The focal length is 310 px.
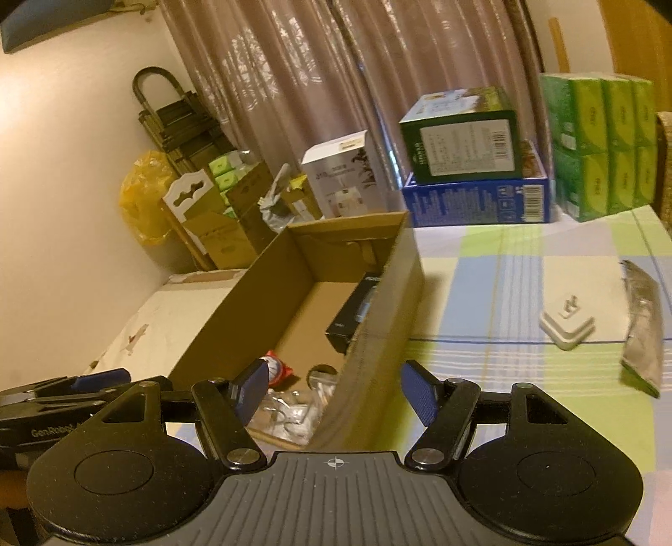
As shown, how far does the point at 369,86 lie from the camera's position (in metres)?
1.247

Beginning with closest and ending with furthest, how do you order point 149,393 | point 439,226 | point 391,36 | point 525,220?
point 149,393 → point 525,220 → point 439,226 → point 391,36

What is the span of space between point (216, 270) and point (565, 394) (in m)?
1.463

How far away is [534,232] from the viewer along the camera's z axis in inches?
18.13

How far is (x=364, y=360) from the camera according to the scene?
0.923 ft

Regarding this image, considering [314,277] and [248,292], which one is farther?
[314,277]

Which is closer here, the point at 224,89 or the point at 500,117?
the point at 500,117

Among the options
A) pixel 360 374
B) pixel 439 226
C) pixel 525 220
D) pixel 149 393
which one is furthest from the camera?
pixel 439 226

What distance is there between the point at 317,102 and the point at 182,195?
2.707 feet

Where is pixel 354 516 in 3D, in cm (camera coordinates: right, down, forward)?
(0.3, 3.7, 4.2)

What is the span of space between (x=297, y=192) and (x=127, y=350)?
1.046m

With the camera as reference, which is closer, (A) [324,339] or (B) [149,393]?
(B) [149,393]

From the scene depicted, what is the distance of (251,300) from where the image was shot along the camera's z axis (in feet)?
1.443

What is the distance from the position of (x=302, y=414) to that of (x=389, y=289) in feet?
0.580

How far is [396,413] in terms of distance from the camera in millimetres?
334

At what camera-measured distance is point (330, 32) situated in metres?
1.085

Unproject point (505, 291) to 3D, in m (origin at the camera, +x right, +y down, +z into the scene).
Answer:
(0.243, 0.001, 0.401)

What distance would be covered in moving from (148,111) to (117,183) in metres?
0.470

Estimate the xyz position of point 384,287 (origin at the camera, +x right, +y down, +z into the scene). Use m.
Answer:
(0.050, -0.003, 0.318)

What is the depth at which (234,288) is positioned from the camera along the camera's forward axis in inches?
16.22

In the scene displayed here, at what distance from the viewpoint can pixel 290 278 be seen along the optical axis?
516 millimetres

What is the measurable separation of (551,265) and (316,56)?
145.5 cm

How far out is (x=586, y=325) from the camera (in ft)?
0.936
